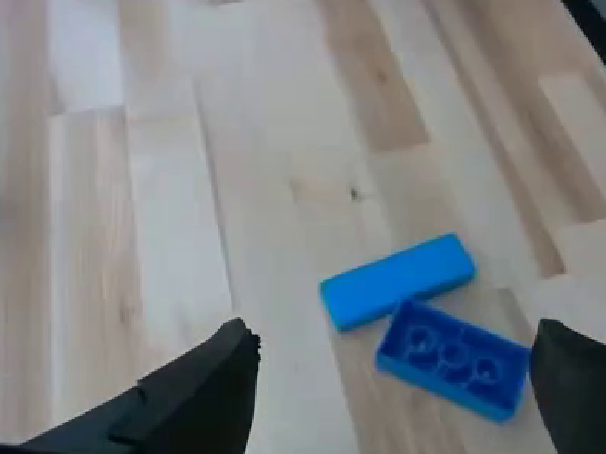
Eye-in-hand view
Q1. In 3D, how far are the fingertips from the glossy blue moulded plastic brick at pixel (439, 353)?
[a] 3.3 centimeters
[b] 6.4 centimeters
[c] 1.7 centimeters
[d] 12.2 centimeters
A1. [d] 12.2 centimeters

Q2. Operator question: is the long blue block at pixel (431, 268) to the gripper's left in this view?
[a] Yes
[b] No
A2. [b] No

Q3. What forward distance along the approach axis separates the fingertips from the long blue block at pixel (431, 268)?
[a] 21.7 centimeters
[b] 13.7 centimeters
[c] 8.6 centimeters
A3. [b] 13.7 centimeters

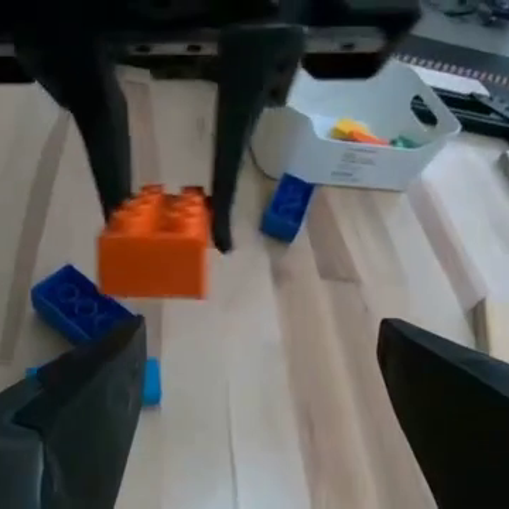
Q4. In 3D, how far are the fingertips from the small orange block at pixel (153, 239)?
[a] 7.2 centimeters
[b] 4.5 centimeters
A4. [b] 4.5 centimeters

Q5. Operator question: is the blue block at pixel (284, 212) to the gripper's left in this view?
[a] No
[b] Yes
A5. [a] No

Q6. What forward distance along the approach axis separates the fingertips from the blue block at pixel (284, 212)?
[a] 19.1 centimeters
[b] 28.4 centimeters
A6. [b] 28.4 centimeters

